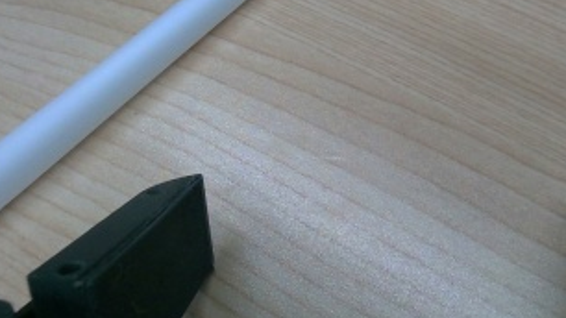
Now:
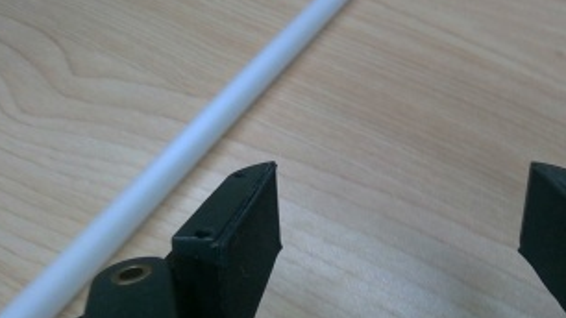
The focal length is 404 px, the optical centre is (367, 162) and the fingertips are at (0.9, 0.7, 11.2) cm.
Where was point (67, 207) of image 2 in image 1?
[14, 104]
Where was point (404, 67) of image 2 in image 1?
out of view
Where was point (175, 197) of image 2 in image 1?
[144, 98]
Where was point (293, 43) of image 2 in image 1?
out of view
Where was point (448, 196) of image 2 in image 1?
[487, 118]
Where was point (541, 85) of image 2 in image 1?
out of view
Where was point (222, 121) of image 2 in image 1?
[201, 20]
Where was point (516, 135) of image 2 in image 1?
out of view
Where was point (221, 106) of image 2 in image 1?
[195, 5]
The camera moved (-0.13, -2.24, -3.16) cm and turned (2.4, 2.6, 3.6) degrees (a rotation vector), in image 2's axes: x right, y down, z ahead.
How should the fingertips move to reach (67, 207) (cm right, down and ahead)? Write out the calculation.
Same point in image 1: (14, 104)
Lens distortion: small
Corrected for the turn = (14, 104) rotated by (-2.4, -2.6, -3.6) degrees = (-21, 143)
Shift in x = -21 - 67 = -88 px
Pixels from centre = -21 - 367 = -388 px
Depth = (focal length · move right - pixels from centre · move ahead) / shift = (404 · (-0.13) - (-388) · (-3.16)) / (-88) = (-52.52 - 1226.08) / (-88) = -1278.6 / (-88) = 14.5 cm
Right of the camera ≈ -10.9 cm
Down from the camera ≈ 1.7 cm
From the fingertips = (right, down, depth) - fingertips = (-10.9, 1.7, 14.5) - (0.9, 0.7, 11.2) = (-11.8, 1.0, 3.3) cm
Between the fingers? no
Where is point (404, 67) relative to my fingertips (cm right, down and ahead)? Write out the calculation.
Same point in image 1: out of view, so can't triangulate
Depth ≈ 17.7 cm
Right of the camera = (x - centre x) · depth / focal length = (404 - 367) · 17.7 / 404 = 1.6 cm
Down from the camera = (y - centre y) · depth / focal length = (67 - 162) · 17.7 / 404 = -4.2 cm
From the fingertips = (right, down, depth) - fingertips = (1.6, -4.2, 17.7) - (0.9, 0.7, 11.2) = (0.7, -4.9, 6.5) cm
Between the fingers? no
